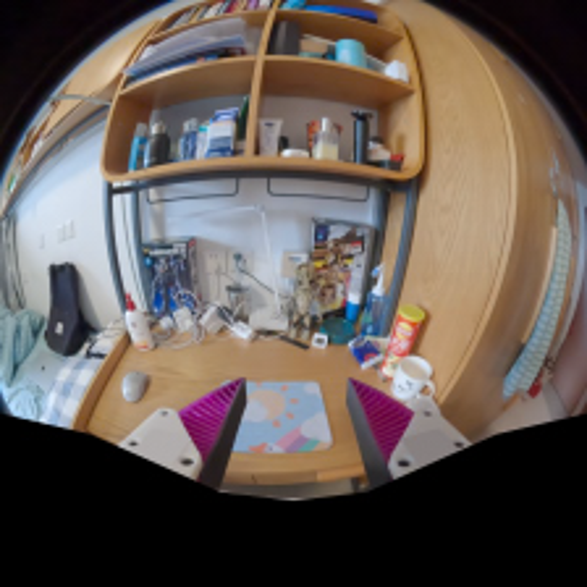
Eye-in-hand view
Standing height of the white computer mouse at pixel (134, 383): 3.3 centimeters.
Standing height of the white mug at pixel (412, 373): 9.2 centimeters.
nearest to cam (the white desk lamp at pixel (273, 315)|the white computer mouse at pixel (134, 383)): The white computer mouse.
